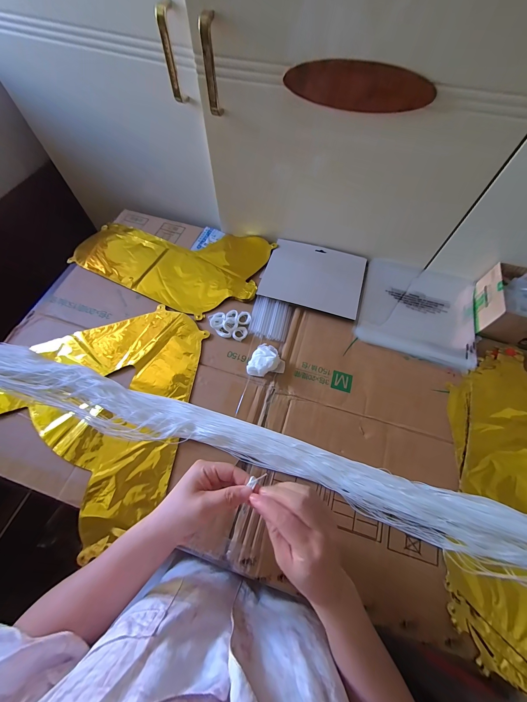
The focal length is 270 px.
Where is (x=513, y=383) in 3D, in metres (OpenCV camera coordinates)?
(0.427, 0.056, 0.458)

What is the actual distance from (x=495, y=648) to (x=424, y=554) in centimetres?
11.5

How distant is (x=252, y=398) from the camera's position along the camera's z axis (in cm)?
44.2

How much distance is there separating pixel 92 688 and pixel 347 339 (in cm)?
48.7

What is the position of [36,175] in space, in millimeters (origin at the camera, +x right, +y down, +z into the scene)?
(-665, -512, 783)

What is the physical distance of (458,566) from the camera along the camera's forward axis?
35.0cm

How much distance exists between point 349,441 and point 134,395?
1.133ft

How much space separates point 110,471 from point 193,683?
0.868ft

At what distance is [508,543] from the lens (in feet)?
1.171

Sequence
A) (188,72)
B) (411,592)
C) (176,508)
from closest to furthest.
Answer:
(176,508) → (411,592) → (188,72)

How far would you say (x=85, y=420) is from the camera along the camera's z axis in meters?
0.414

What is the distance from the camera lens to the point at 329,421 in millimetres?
428

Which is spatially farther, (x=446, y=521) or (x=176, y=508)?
(x=446, y=521)

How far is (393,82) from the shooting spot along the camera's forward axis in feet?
1.144

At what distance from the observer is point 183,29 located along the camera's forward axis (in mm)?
376

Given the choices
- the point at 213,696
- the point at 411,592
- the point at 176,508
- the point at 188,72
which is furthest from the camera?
the point at 188,72

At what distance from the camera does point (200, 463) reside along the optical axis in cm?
30.1

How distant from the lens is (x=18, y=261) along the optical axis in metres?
0.847

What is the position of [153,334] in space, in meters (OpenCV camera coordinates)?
(-0.200, -0.030, 0.487)

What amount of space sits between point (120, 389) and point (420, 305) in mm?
570

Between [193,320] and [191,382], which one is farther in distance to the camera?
[193,320]

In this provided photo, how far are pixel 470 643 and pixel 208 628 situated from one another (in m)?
0.319
